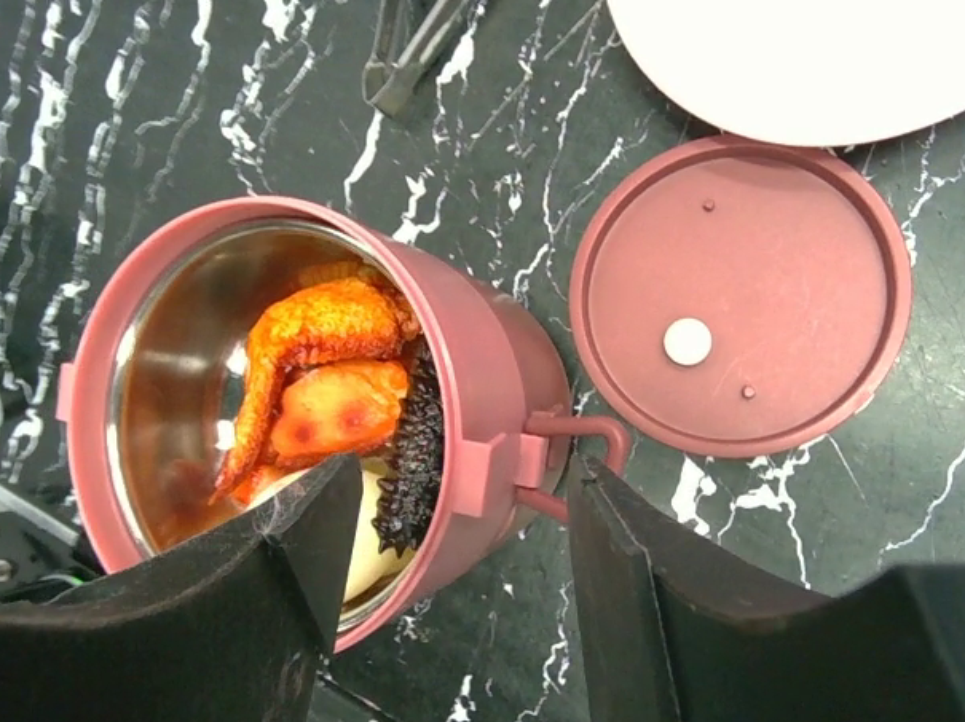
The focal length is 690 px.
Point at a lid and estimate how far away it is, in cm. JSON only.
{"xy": [739, 294], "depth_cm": 31.5}
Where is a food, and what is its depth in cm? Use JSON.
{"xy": [345, 319], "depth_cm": 24.2}
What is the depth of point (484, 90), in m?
0.36
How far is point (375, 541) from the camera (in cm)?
22.7
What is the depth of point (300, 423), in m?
0.25
